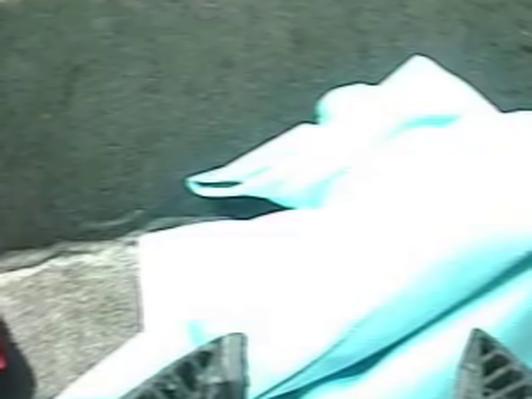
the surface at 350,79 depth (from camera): 315 mm.
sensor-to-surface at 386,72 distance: 314 mm.
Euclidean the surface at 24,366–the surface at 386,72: 189 mm.
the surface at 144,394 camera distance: 115 mm.
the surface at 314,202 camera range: 302 mm.
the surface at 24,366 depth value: 318 mm.
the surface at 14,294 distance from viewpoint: 323 mm.
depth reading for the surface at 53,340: 318 mm.
